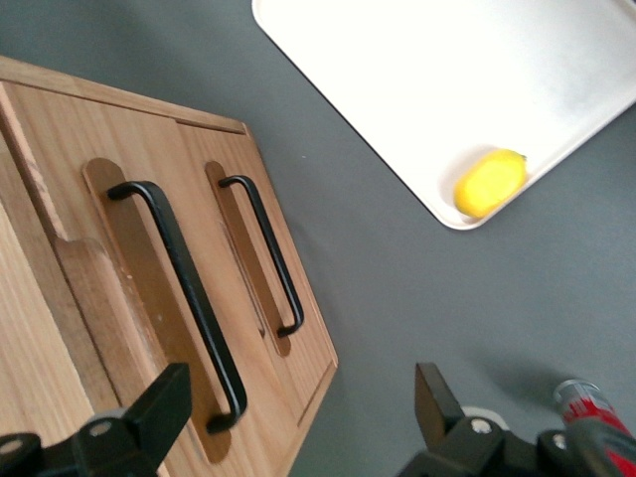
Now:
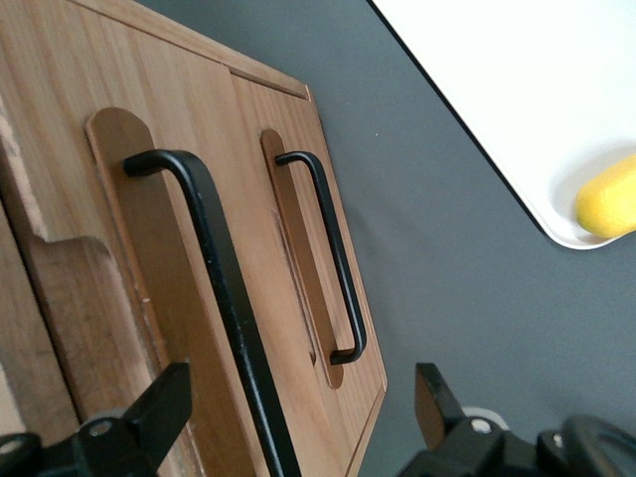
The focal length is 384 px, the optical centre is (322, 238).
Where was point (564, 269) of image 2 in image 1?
[458, 247]
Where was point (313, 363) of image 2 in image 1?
[262, 336]
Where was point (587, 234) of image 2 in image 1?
[467, 217]
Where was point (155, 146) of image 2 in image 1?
[126, 179]
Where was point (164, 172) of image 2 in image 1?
[134, 196]
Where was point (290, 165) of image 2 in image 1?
[231, 186]
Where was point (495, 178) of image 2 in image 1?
[397, 182]
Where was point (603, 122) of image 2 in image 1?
[466, 133]
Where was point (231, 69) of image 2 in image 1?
[177, 119]
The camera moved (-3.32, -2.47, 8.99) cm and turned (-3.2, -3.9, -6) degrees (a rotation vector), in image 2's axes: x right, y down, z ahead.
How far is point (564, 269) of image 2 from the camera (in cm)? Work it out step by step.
Match in image 1: (458, 247)
Lens distortion: small
Corrected for the turn = (458, 247) rotated by (3.2, 3.9, 6) degrees = (487, 241)
Disparity in x = 487 − 564 = -77 px
Pixels from centre = 487 − 322 = 165 px
Depth = (focal length × move right − pixels from centre × move ahead) ÷ disparity = (384 × (-3.32) − 165 × 8.99) ÷ (-77) = (-1274.88 − 1483.35) ÷ (-77) = -2758.23 ÷ (-77) = 35.8 cm
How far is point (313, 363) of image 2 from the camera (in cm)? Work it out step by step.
Match in image 1: (262, 336)
Lens distortion: small
Corrected for the turn = (262, 336) rotated by (3.2, 3.9, 6) degrees = (280, 307)
Disparity in y = 307 − 363 = -56 px
Pixels from centre = 307 − 238 = 69 px
Depth = (focal length × move down − pixels from centre × move ahead) ÷ disparity = (384 × (-2.47) − 69 × 8.99) ÷ (-56) = (-948.48 − 620.31) ÷ (-56) = -1568.79 ÷ (-56) = 28.0 cm
